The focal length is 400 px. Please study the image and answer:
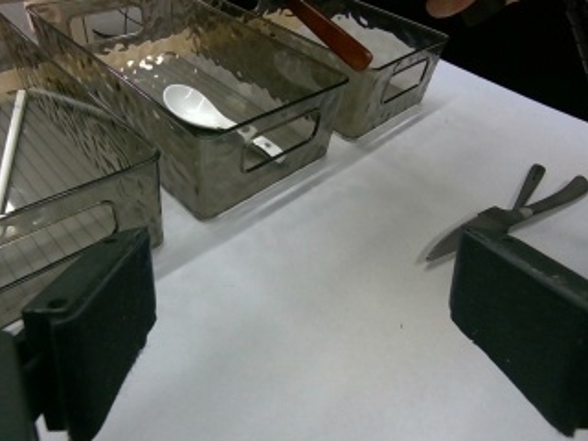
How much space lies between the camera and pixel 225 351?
23.0cm

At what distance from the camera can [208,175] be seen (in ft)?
0.869

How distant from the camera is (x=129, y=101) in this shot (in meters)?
0.288

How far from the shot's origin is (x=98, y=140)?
0.934 feet

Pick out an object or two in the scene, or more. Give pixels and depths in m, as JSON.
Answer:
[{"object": "white ceramic spoon", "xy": [195, 105], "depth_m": 0.376}, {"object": "brown wooden spoon", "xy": [333, 35], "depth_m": 0.290}]

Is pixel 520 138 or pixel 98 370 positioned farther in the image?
pixel 520 138

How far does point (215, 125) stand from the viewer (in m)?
0.373

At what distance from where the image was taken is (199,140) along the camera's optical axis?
24.3 cm

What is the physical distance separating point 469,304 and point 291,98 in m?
0.324

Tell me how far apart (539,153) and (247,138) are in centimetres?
35.0

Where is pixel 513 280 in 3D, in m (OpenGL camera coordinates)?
(0.042, -0.012, -0.079)

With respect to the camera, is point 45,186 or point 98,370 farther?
point 45,186

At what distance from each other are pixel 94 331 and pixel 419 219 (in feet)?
1.011

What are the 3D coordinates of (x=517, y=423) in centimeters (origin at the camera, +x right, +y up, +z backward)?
(12.6, -11.5, -23.1)

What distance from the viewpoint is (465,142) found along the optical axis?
441mm

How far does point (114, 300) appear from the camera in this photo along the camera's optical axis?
0.074 m

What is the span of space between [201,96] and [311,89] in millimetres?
109

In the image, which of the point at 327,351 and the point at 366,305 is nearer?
the point at 327,351
